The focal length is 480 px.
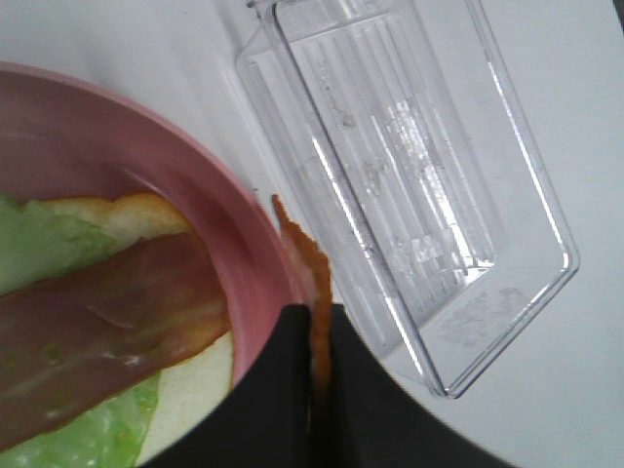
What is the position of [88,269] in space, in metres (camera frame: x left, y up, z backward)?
(0.073, -0.019, -0.160)

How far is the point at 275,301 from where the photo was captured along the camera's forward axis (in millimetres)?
205

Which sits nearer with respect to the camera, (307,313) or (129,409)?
(307,313)

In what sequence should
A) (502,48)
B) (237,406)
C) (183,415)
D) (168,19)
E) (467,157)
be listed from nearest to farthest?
(237,406) < (183,415) < (168,19) < (467,157) < (502,48)

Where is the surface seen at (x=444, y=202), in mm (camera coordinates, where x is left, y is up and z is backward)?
(-83, 6, -300)

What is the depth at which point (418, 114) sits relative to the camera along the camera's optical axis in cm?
29.6

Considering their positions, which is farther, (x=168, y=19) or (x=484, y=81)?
(x=484, y=81)

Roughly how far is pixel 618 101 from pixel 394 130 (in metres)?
0.278

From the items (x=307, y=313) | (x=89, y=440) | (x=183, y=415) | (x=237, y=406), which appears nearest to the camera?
(x=237, y=406)

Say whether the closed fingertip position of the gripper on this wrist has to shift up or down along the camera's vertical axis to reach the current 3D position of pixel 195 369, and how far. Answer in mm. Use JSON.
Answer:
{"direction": "down", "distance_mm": 24}

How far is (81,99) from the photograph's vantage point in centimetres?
17.0

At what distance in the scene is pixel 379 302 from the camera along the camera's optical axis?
10.13 inches

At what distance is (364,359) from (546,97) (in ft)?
1.156

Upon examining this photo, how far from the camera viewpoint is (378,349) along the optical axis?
25.7 cm

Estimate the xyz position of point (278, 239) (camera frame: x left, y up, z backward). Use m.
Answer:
(0.013, -0.011, -0.200)

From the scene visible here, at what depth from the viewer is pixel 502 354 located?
31.5 cm

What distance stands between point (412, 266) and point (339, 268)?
5.3 cm

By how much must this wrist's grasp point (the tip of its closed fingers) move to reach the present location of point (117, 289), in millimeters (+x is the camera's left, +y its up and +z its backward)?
(64, 6, -41)

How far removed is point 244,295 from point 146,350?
5.3cm

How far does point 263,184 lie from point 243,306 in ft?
0.200

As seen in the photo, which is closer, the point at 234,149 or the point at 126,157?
the point at 126,157

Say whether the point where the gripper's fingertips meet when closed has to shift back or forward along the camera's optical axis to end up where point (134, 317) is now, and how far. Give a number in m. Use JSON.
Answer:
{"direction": "forward", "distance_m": 0.041}

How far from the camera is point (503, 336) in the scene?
23.7 cm

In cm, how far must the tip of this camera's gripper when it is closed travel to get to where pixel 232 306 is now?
9.0

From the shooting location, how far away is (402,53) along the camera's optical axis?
0.294 meters

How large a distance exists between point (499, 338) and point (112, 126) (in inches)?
7.82

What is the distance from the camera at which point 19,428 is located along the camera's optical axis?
14.0 cm
